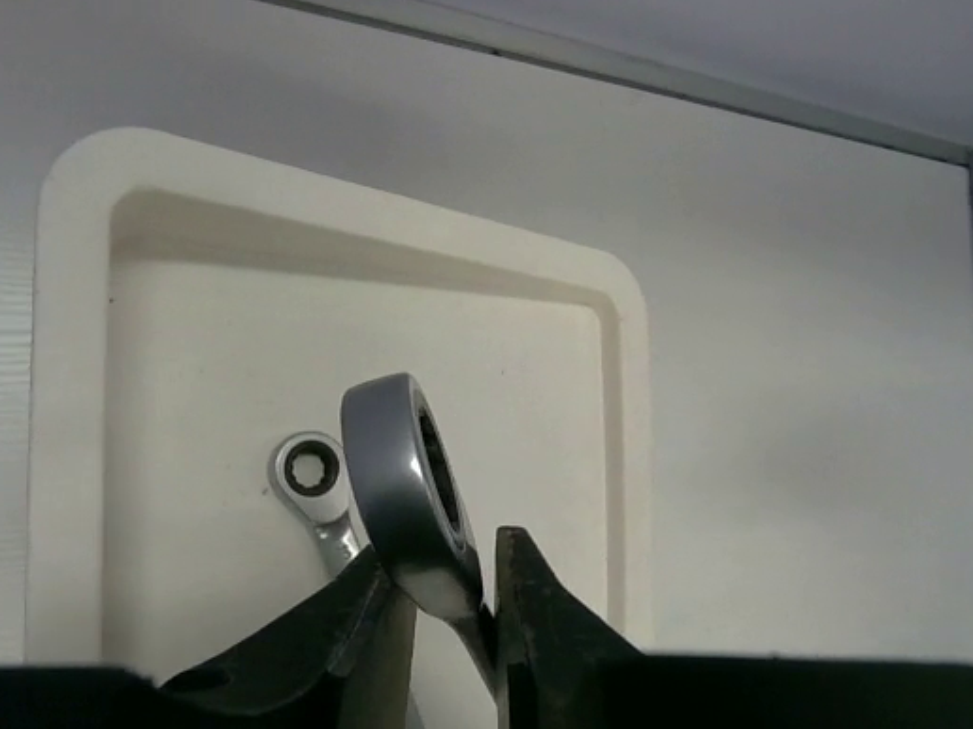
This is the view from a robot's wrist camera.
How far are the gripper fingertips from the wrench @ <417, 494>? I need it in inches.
I estimate 1.9 in.
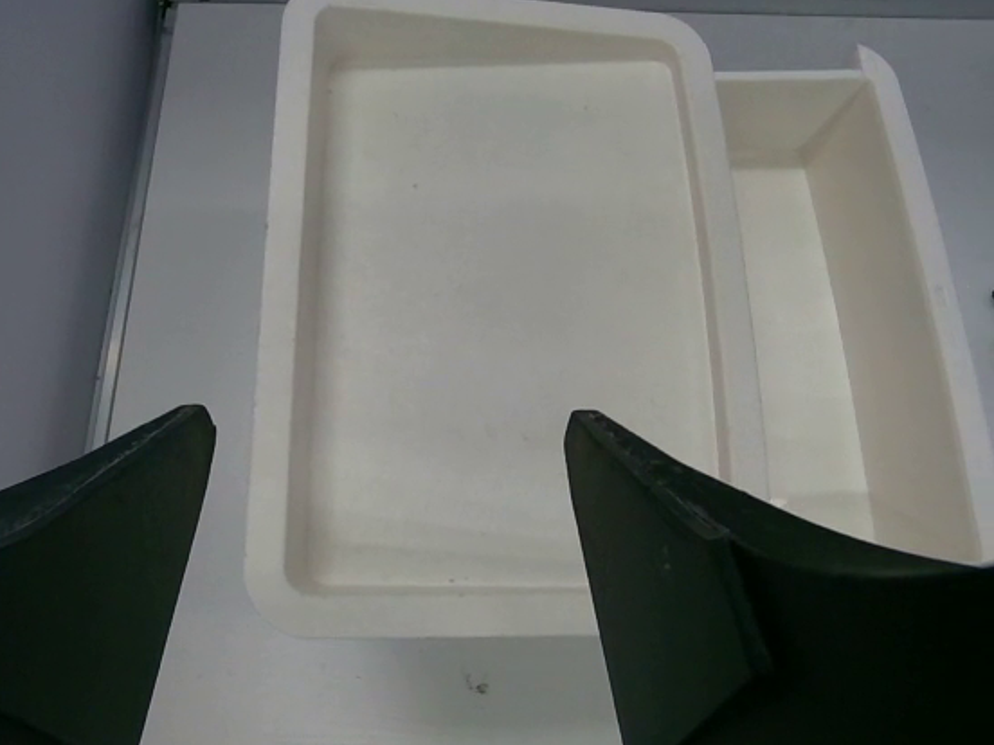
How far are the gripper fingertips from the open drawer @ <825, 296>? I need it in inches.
I estimate 12.8 in.
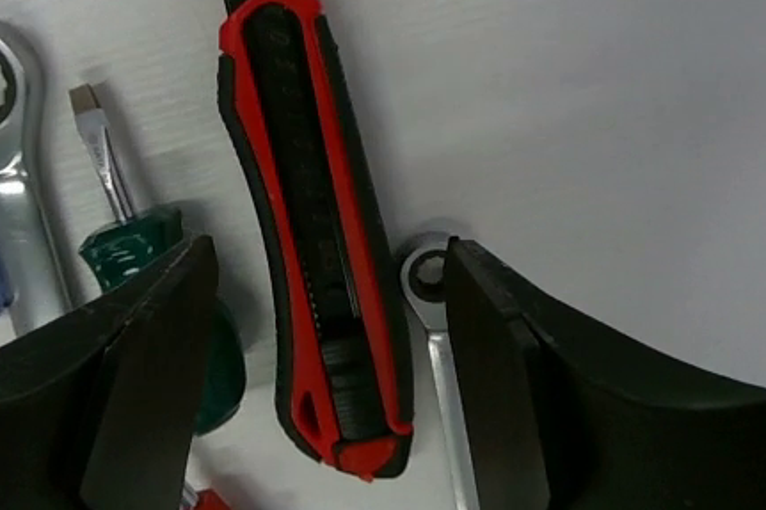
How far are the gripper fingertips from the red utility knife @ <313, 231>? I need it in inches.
I estimate 1.1 in.
